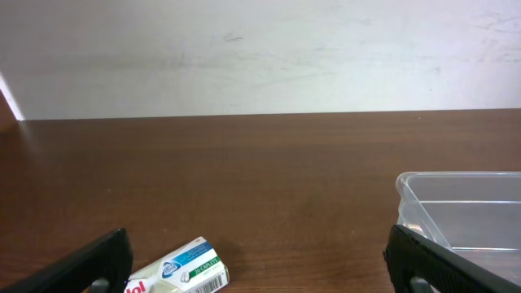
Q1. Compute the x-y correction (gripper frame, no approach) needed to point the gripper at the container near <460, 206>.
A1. 20.0 centimeters to the right / 9.7 centimeters down

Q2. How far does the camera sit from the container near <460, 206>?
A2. 26.3 centimeters

